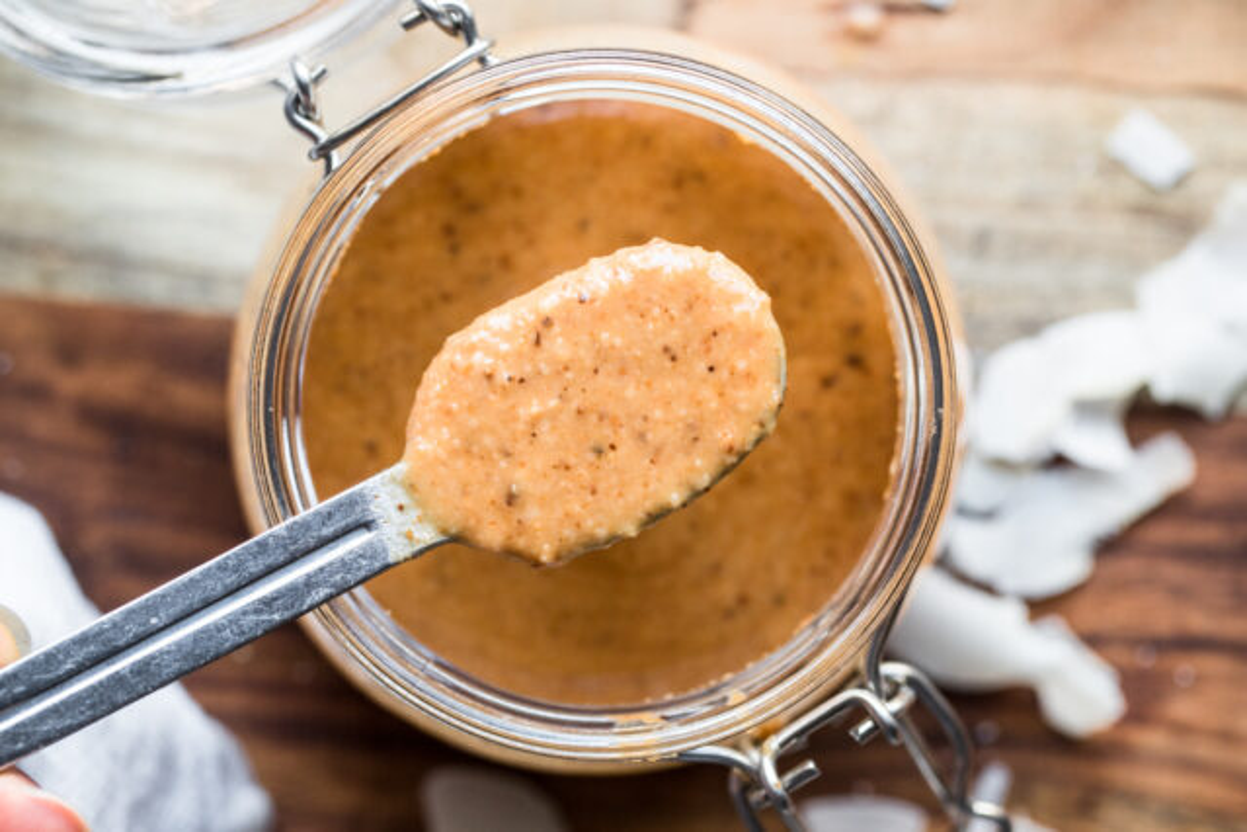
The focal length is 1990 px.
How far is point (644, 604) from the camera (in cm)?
26.6
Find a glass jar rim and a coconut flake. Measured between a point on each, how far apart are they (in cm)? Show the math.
Glass jar rim: at (912, 459), depth ≈ 25.7 cm
Coconut flake: at (1064, 520), depth ≈ 29.5 cm
Gap across the image ≈ 3.0 cm
Depth gap = 29.5 - 25.7 = 3.8 cm
Distance = √(gap across the image² + depth gap²) = √(3.0² + 3.8²) = 4.8 cm
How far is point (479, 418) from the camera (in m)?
0.23
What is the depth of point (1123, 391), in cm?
29.1
